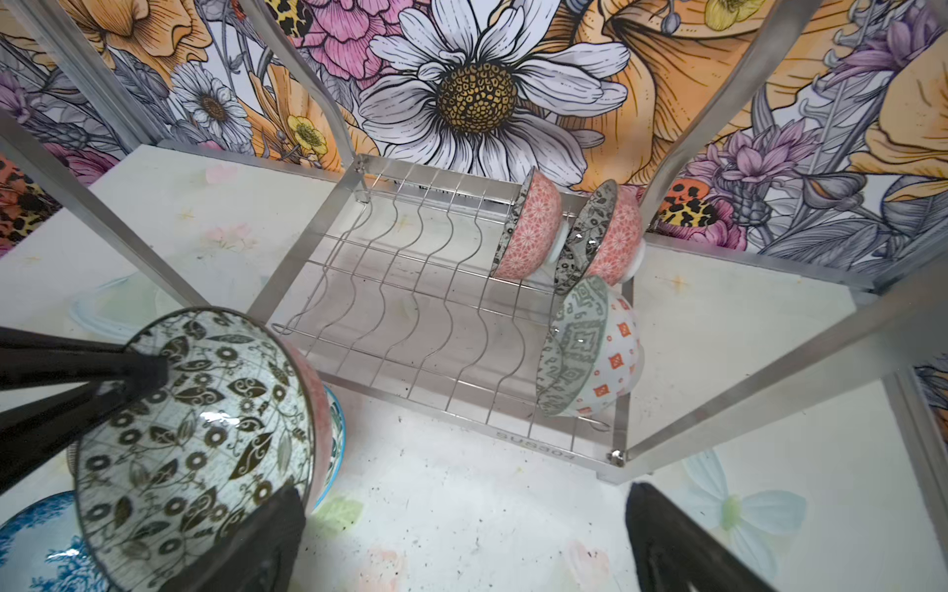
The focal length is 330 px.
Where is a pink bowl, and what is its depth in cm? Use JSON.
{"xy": [620, 245], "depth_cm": 29.5}
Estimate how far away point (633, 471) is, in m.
0.26
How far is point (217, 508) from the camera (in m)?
0.17
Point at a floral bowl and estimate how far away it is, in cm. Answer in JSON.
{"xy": [590, 354], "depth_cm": 23.8}
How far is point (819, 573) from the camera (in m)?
0.27
